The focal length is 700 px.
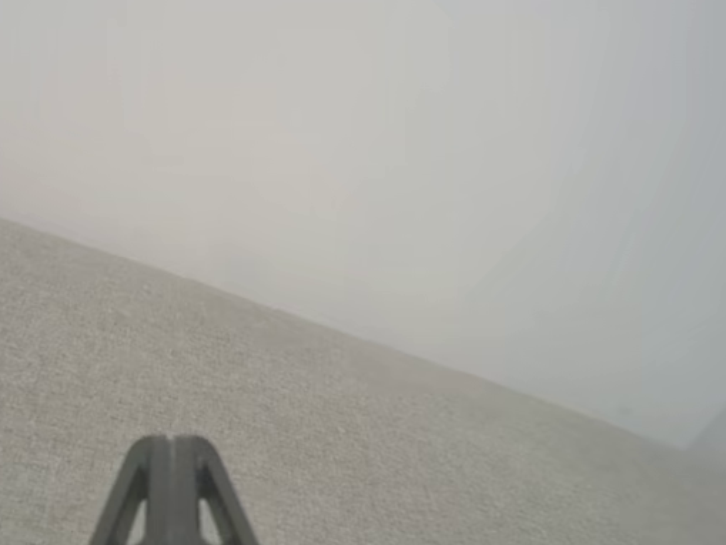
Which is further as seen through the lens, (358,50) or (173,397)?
(358,50)

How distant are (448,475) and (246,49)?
1.272ft

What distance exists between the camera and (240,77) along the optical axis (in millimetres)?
580

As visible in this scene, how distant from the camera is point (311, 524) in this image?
267 mm

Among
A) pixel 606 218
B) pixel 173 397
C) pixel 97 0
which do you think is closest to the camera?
pixel 173 397

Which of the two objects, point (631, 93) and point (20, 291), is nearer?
point (20, 291)

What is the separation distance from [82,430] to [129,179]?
0.374 meters

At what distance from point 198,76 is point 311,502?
1.336 feet

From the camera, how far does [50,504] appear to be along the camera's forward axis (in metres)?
0.221

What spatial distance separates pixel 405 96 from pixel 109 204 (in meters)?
0.271

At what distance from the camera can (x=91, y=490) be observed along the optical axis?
236 mm

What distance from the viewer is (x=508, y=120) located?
0.654 m

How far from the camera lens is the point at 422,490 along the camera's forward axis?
31.6 centimetres

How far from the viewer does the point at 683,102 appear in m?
0.684

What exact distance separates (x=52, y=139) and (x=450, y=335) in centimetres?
43.1

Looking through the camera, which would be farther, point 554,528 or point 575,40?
point 575,40

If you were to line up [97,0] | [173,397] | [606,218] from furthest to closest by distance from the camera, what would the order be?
[606,218]
[97,0]
[173,397]

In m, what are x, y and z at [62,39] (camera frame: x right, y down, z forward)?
(-0.239, -0.191, 0.531)

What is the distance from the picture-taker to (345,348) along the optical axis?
421mm

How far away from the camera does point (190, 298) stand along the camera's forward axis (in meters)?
0.399

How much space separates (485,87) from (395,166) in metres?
0.094

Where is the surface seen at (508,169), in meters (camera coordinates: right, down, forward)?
(0.122, -0.092, 0.676)

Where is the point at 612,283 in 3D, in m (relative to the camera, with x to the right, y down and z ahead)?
(0.235, 0.011, 0.758)
